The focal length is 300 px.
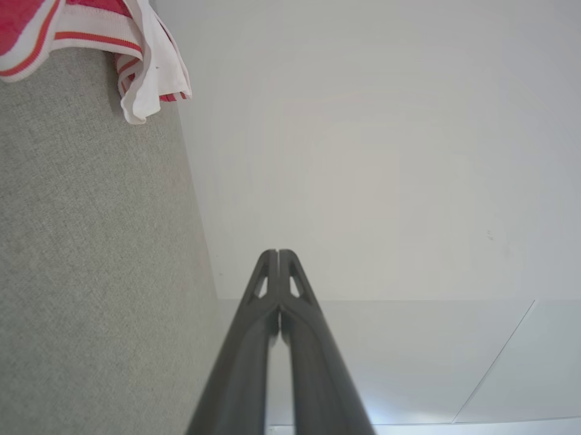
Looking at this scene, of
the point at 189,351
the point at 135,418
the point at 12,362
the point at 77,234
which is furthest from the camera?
the point at 189,351

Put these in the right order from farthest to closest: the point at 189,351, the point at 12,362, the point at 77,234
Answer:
the point at 189,351 → the point at 77,234 → the point at 12,362

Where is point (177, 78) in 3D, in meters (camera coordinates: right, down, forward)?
(-0.101, -0.124, 0.255)

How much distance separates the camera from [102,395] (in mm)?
196

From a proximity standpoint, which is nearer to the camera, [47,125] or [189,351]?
[47,125]

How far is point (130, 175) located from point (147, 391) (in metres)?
0.186

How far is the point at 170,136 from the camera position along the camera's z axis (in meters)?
0.317

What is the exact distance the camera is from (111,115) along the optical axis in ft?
0.669

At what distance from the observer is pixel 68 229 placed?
165 millimetres

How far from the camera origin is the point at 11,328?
5.22 inches

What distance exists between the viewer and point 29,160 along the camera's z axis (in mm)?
140

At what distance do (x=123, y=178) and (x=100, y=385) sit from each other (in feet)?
0.482

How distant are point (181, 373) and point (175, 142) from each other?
0.259 m

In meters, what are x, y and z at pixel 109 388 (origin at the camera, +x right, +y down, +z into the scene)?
(-0.128, 0.121, 0.203)

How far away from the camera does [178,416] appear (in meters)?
0.317

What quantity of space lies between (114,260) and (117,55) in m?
0.146

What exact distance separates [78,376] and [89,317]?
0.035m

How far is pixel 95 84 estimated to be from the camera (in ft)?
0.612

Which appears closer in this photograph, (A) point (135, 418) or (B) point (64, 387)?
(B) point (64, 387)

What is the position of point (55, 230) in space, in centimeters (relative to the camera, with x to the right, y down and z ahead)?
(-13.1, 0.7, 15.7)

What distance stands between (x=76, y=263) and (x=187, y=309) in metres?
0.189

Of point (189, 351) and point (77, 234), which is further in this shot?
point (189, 351)

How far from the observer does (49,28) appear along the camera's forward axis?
12.5cm
